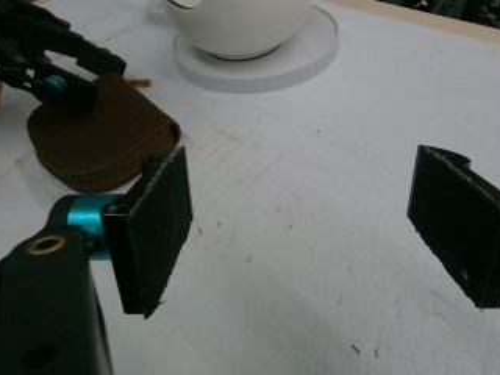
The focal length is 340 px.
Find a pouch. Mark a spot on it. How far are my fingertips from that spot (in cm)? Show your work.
Where the fingertips would meet: pixel (300, 213), depth ~ 11.2 cm
Pouch: pixel (92, 146), depth ~ 23.1 cm
Forward = object depth - fingertip depth = 23.1 - 11.2 = 11.9 cm
Right of the fingertips ~ -13.2 cm
Down from the fingertips ~ -3.7 cm
Total distance = sqrt(forward**2 + right**2 + down**2) = sqrt(11.9**2 + (-13.2)**2 + (-3.7)**2) = 18.2 cm
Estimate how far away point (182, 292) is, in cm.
18.6
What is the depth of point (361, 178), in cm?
22.7
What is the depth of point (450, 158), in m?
0.096
